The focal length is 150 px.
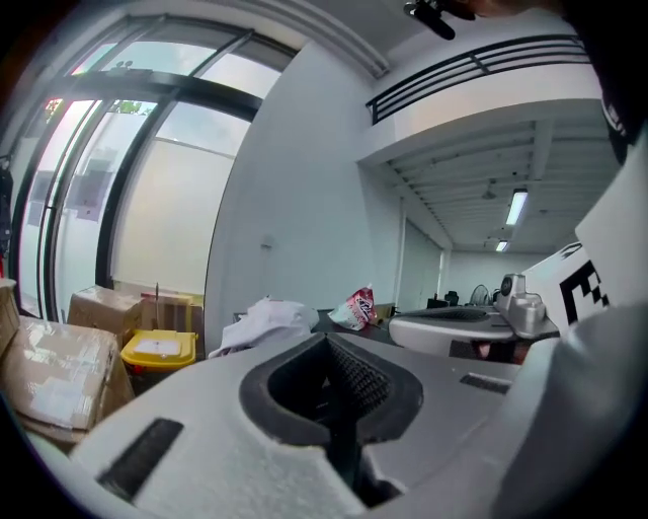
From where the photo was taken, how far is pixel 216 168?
1.054 meters

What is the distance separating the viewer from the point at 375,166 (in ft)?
5.788

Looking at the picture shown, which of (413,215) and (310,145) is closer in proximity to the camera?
(310,145)

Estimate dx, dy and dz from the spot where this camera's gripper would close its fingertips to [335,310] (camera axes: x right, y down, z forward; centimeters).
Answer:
(5.0, 18.5, 54.5)

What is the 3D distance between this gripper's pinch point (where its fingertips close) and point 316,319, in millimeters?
500

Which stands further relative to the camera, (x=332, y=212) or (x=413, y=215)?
(x=413, y=215)

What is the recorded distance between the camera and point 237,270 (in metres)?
0.942

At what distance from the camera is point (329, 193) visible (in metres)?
1.388

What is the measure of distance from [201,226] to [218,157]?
649 mm

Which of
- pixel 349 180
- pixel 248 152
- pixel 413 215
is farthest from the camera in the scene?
pixel 413 215

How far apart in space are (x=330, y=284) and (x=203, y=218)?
1.242m

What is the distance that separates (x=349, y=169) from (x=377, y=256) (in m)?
1.098

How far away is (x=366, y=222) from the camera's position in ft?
5.647

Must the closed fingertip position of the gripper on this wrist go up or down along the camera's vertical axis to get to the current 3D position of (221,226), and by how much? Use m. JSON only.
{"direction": "up", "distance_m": 0.252}

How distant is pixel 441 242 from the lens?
3.954 metres

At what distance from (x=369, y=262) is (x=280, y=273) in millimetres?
1077

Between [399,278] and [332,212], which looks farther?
[399,278]

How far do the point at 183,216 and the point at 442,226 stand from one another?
5.150 m

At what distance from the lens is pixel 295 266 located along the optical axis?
119.8 centimetres

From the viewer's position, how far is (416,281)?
2952 mm

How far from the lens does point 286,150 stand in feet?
3.606

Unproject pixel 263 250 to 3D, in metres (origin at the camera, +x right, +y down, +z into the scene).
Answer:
(-0.423, -0.046, 1.051)

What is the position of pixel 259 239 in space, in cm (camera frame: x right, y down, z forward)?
(-44.7, -12.5, 103.2)

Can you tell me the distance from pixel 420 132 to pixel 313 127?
100.7 cm

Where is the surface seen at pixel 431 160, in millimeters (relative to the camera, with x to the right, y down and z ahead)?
(1397, -1239, 1505)

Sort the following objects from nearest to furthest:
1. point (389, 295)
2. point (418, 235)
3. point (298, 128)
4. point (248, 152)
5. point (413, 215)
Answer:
point (248, 152) < point (298, 128) < point (389, 295) < point (413, 215) < point (418, 235)

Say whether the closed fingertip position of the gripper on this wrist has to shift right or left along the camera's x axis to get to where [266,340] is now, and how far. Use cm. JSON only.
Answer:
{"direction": "left", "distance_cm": 16.1}
